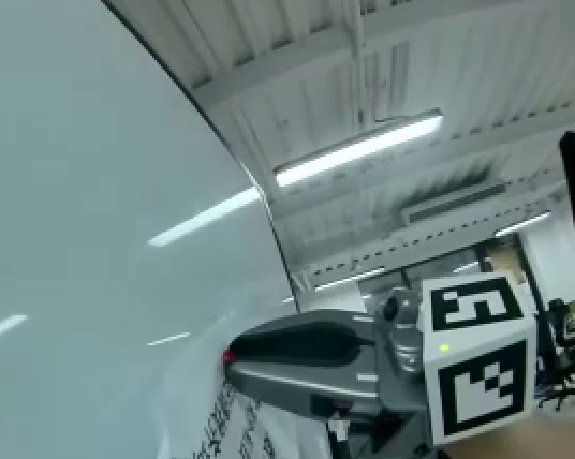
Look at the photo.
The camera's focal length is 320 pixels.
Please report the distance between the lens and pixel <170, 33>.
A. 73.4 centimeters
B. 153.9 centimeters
B. 153.9 centimeters
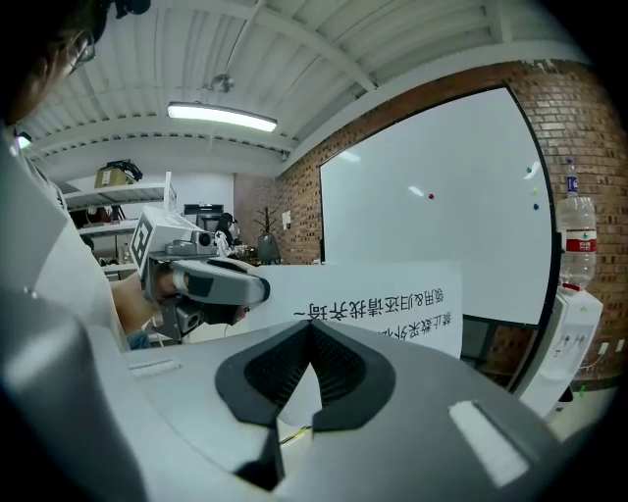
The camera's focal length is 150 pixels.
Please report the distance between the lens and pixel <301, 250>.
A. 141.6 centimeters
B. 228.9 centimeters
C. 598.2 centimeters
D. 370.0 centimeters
B. 228.9 centimeters
